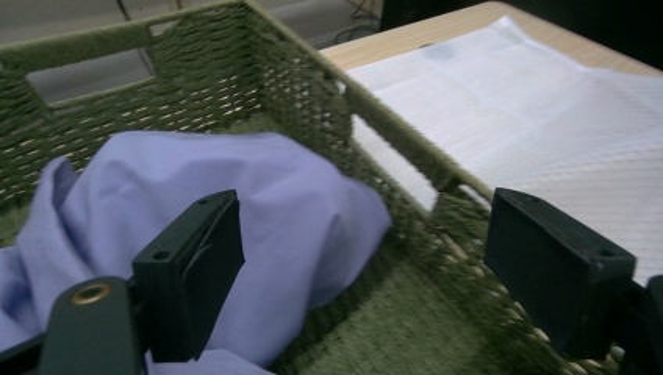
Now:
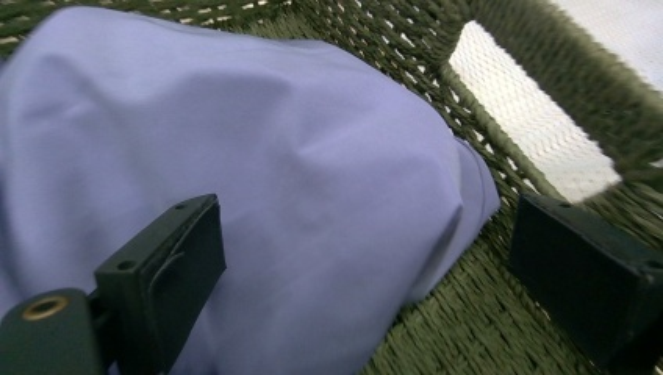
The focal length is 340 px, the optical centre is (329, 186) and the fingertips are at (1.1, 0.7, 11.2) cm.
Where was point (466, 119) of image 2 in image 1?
[369, 170]
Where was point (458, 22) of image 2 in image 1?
[347, 115]
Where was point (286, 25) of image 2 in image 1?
[257, 122]
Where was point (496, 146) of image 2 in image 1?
[387, 184]
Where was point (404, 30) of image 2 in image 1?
[326, 120]
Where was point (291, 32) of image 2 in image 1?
[260, 126]
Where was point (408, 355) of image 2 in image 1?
[353, 341]
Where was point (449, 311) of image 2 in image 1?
[382, 308]
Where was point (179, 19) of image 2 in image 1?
[179, 127]
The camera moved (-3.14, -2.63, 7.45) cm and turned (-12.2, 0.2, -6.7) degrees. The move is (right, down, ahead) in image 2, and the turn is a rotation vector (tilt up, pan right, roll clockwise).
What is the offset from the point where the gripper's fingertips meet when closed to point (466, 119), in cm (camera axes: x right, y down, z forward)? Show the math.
In image 1: (369, 170)
Lens distortion: small
Corrected for the turn = (369, 170) rotated by (12.2, -0.2, 6.7) degrees = (375, 101)
Shift in x = 375 - 466 = -91 px
Pixels from centre = 375 - 329 = 46 px
Depth = (focal length * move right - pixels from centre * move ahead) / shift = (340 * (-3.14) - 46 * 7.45) / (-91) = (-1067.6 - 342.7) / (-91) = -1410.3 / (-91) = 15.5 cm
Right of the camera = (x - centre x) * depth / focal length = (466 - 329) * 15.5 / 340 = 6.2 cm
Down from the camera = (y - centre y) * depth / focal length = (119 - 186) * 15.5 / 340 = -3.1 cm
Offset = (right, down, depth) - fingertips = (6.2, -3.1, 15.5) - (1.1, 0.7, 11.2) = (5.1, -3.8, 4.3) cm
Between the fingers? no
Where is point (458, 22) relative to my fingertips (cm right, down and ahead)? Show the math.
In image 1: (347, 115)
Lens distortion: small
Corrected for the turn = (347, 115) rotated by (12.2, -0.2, 6.7) degrees = (360, 38)
Shift in x = 360 - 458 = -98 px
Pixels from centre = 360 - 329 = 31 px
Depth = (focal length * move right - pixels from centre * move ahead) / shift = (340 * (-3.14) - 31 * 7.45) / (-98) = (-1067.6 - 230.95) / (-98) = -1298.55 / (-98) = 13.3 cm
Right of the camera = (x - centre x) * depth / focal length = (458 - 329) * 13.3 / 340 = 5.0 cm
Down from the camera = (y - centre y) * depth / focal length = (22 - 186) * 13.3 / 340 = -6.4 cm
Offset = (right, down, depth) - fingertips = (5.0, -6.4, 13.3) - (1.1, 0.7, 11.2) = (3.9, -7.1, 2.1) cm
Between the fingers? no
